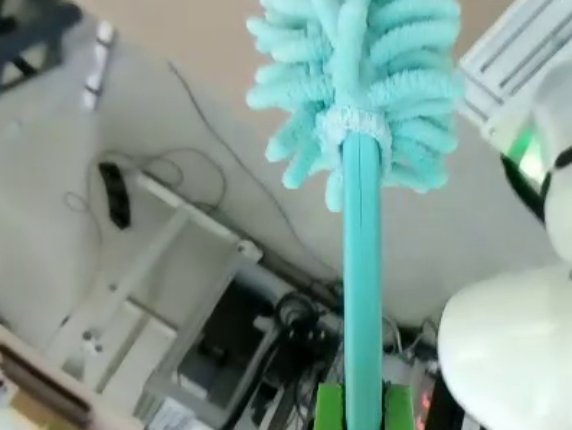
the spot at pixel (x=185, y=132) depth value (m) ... 1.8
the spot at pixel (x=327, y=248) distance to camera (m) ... 1.9
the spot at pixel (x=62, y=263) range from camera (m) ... 2.9
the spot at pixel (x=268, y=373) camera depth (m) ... 1.8
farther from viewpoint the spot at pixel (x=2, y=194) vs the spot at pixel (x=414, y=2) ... spot at pixel (x=2, y=194)
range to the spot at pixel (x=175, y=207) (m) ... 2.1
